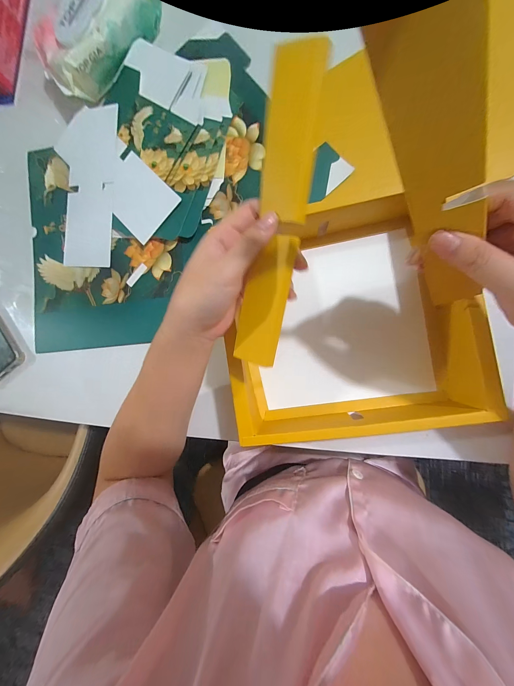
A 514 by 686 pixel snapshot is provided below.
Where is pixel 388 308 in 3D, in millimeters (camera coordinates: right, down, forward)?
(159, -41, 308)

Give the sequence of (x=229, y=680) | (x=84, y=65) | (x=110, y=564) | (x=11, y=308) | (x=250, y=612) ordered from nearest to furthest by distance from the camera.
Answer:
(x=229, y=680)
(x=250, y=612)
(x=110, y=564)
(x=84, y=65)
(x=11, y=308)

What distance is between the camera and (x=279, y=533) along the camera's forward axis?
216 millimetres

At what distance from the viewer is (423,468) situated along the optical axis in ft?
3.080

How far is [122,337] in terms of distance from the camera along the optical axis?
0.379 metres

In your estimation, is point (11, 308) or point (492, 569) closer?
point (492, 569)

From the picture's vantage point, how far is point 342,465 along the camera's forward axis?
1.021 feet

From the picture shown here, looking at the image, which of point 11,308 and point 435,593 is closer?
point 435,593

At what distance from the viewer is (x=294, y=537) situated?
21.5 centimetres

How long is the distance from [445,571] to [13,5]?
0.872m

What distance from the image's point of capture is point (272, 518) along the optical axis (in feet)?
0.743

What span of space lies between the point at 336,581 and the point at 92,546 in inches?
8.04

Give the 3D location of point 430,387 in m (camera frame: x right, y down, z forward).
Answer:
(0.197, 0.051, 0.291)

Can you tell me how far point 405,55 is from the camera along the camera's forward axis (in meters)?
0.347

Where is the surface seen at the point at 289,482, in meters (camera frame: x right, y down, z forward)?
(0.035, 0.149, 0.273)

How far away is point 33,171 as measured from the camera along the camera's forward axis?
388mm

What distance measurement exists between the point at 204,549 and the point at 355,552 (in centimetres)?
13.0

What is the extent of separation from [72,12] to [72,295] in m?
0.363

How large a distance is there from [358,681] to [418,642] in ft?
0.147

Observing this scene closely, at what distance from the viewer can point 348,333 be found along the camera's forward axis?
31.8cm

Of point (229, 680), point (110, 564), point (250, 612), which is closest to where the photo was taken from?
point (229, 680)

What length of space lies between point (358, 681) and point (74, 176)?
0.598 metres

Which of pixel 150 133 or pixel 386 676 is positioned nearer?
pixel 386 676
